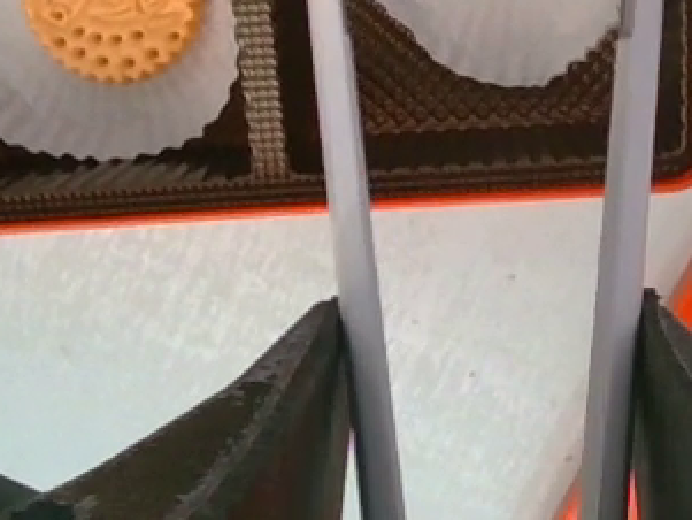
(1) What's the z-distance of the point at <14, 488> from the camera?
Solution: about 34.2 cm
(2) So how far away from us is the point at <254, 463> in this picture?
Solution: about 9.1 cm
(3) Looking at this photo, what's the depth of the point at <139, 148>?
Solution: about 27.4 cm
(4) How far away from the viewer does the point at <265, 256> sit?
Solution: about 30.1 cm
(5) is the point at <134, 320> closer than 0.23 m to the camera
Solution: no
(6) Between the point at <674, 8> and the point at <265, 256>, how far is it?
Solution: about 14.0 cm
